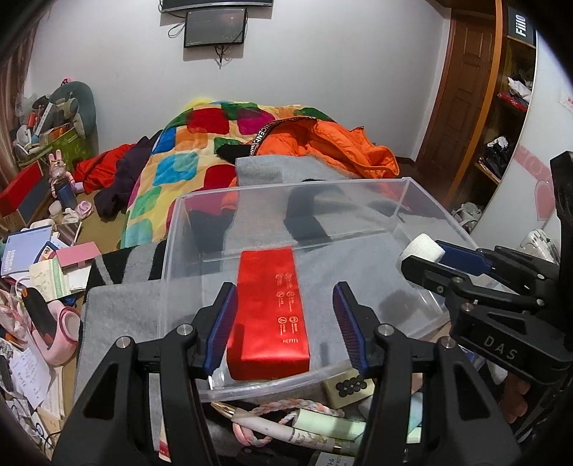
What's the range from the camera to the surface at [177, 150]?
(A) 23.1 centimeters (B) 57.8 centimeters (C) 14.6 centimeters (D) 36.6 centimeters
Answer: B
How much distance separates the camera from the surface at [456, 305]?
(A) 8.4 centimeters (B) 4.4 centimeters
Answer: A
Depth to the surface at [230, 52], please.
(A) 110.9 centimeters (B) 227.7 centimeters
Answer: A
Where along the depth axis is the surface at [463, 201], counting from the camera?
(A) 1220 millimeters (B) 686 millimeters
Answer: A
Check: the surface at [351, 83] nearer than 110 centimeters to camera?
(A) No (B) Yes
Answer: A
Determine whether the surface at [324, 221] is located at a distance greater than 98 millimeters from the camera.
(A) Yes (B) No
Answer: A
